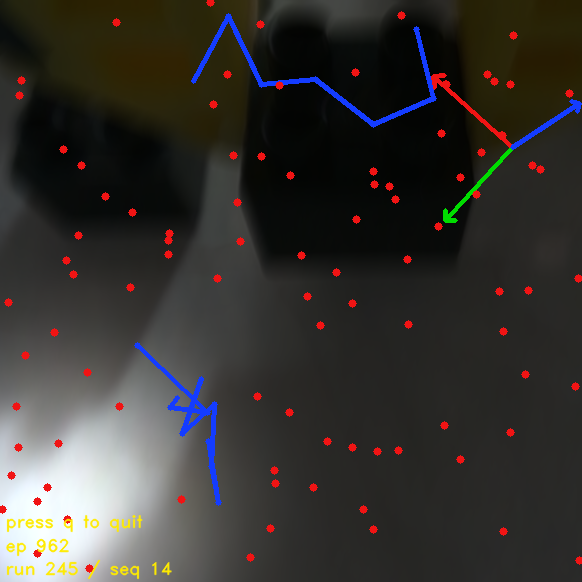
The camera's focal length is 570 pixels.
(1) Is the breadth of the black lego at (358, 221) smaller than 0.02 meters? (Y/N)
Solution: N
